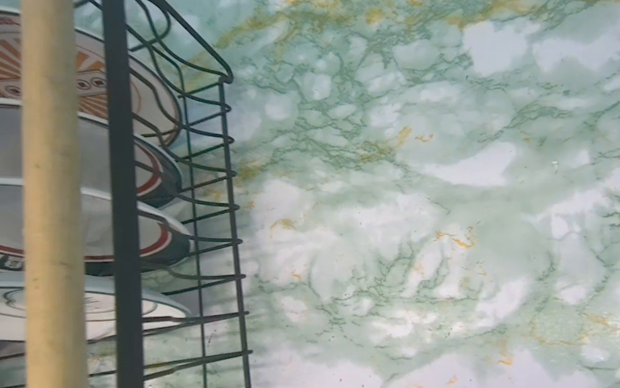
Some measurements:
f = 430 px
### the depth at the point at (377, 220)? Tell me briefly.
The point at (377, 220) has a depth from the camera of 32.1 centimeters.

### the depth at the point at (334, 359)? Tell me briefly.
The point at (334, 359) has a depth from the camera of 31.1 centimeters.

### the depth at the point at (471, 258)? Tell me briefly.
The point at (471, 258) has a depth from the camera of 28.6 centimeters.

